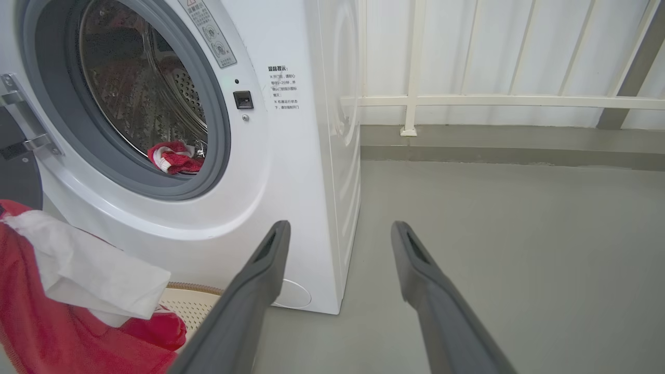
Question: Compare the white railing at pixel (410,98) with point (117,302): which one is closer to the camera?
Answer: point (117,302)

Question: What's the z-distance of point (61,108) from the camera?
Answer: 40.8 cm

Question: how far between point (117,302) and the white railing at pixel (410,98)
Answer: 122.1 cm

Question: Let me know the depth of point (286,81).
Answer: 28.6 cm

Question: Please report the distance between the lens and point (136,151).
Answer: 52.6 cm

